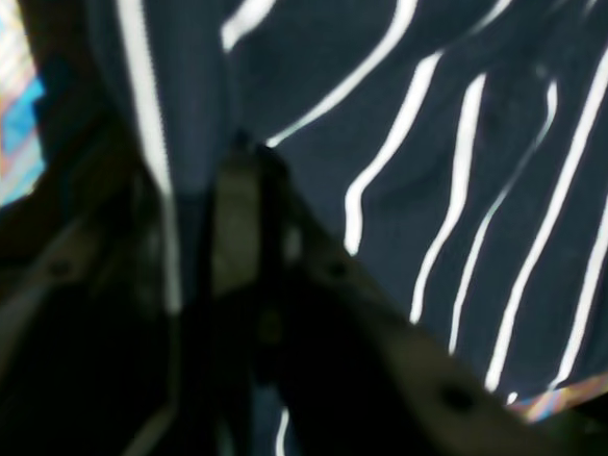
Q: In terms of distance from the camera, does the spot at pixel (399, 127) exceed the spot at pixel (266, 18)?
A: yep
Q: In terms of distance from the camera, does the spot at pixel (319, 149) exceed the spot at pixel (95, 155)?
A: yep
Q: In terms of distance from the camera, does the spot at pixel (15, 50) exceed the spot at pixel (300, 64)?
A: nope
